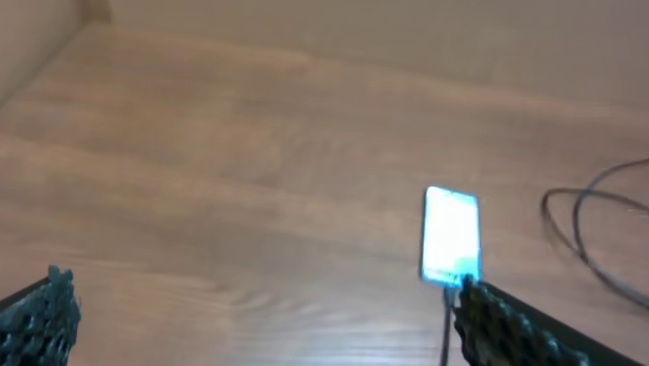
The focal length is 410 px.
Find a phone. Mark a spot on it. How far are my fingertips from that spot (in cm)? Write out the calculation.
Where the fingertips would meet: pixel (266, 296), depth ≈ 9.5 cm
Phone: pixel (450, 229), depth ≈ 57.2 cm
Ahead = object depth - fingertip depth = 57.2 - 9.5 = 47.7 cm
Right of the fingertips ≈ 25.6 cm
Down from the fingertips ≈ 7.4 cm
Straight-line distance = √(ahead² + right² + down²) = √(47.7² + 25.6² + 7.4²) = 54.6 cm
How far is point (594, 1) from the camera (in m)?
0.682
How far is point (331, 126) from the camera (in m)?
0.704
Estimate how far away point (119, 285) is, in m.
0.489
